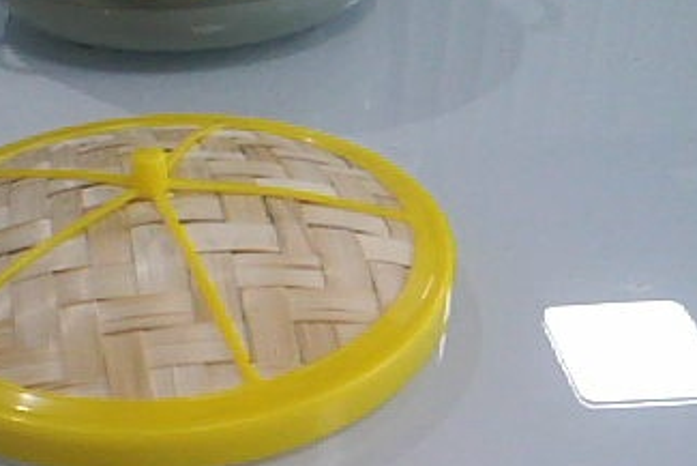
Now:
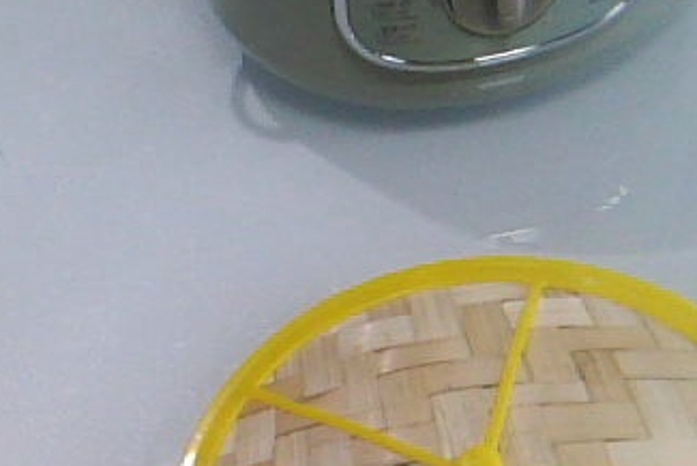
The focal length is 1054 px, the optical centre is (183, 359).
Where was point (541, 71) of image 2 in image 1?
[241, 18]
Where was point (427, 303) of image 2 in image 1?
[130, 130]
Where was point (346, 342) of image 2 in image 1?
[57, 146]
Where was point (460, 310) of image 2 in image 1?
[155, 131]
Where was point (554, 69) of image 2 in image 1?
[247, 12]
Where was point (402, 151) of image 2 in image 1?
[128, 82]
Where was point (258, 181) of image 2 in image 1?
[3, 93]
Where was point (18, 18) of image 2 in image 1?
out of view
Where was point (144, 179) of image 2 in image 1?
out of view
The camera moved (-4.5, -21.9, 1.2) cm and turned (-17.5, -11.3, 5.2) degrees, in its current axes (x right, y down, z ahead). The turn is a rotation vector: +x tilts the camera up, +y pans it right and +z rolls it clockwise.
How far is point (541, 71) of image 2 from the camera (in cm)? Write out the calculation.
Match in image 1: (241, 18)
Lens distortion: small
Without the rotation = (241, 18) rotated by (17.5, 11.3, -5.2) degrees = (430, -426)
Parallax in y = -426 - 71 = -497 px
Pixels from centre = -426 - 359 = -785 px
Depth = (focal length × move down - pixels from centre × move ahead) / parallax = (1054 × (-21.9) - (-785) × 1.2) / (-497) = (-23082.6 - (-942)) / (-497) = -22140.6 / (-497) = 44.5 cm
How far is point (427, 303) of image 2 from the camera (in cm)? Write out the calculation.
Match in image 1: (130, 130)
Lens distortion: small
Without the rotation = (130, 130) rotated by (17.5, 11.3, -5.2) degrees = (307, -251)
Parallax in y = -251 - 303 = -554 px
Pixels from centre = -251 - 359 = -610 px
Depth = (focal length × move down - pixels from centre × move ahead) / parallax = (1054 × (-21.9) - (-610) × 1.2) / (-554) = (-23082.6 - (-732)) / (-554) = -22350.6 / (-554) = 40.3 cm
